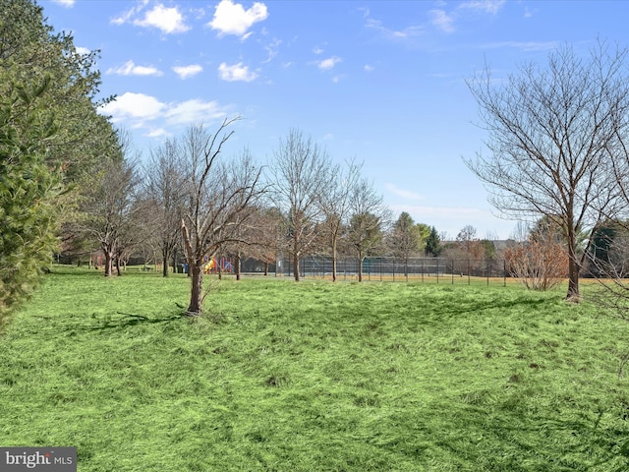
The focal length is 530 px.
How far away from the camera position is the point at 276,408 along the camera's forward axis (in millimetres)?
6582

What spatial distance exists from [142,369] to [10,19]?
1230 centimetres

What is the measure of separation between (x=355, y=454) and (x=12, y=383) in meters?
5.33

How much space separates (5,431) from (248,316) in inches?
196

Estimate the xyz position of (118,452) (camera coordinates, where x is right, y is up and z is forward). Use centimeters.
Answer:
(-205, -227, 555)

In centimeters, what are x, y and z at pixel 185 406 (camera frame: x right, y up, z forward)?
(-165, -218, 677)

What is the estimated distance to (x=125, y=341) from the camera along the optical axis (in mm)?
9188

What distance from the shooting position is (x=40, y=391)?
24.1 ft

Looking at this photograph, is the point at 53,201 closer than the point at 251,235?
Yes

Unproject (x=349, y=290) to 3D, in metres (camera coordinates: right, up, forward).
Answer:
(0.87, -1.37, 13.29)

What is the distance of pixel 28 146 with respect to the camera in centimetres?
812

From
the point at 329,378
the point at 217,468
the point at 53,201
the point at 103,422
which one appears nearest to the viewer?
the point at 217,468

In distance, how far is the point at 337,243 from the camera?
30297 millimetres

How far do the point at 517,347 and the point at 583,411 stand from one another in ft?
8.79

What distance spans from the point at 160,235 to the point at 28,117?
68.4 ft

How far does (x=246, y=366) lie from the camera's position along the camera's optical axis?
8.12 metres

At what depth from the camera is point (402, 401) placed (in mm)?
6688

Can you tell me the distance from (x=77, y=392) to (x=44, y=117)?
17.6ft

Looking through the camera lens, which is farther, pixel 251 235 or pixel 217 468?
pixel 251 235

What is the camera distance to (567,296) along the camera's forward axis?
40.6 feet

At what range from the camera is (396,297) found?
12188 millimetres

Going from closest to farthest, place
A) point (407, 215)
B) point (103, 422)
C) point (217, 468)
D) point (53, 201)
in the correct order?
point (217, 468) < point (103, 422) < point (53, 201) < point (407, 215)

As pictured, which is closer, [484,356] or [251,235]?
[484,356]
